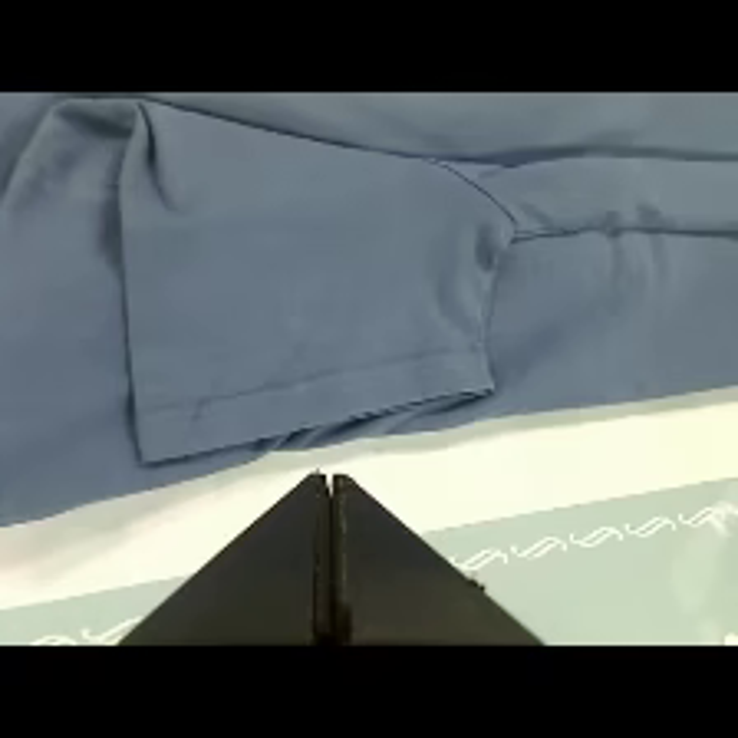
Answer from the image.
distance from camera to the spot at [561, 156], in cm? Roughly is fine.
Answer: 42
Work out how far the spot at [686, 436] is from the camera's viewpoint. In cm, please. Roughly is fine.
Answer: 44
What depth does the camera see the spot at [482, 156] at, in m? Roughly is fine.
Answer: 0.40
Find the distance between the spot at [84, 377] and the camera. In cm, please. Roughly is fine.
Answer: 34
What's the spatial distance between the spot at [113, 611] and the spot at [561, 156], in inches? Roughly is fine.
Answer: 12
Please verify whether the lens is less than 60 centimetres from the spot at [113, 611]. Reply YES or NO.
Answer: YES.
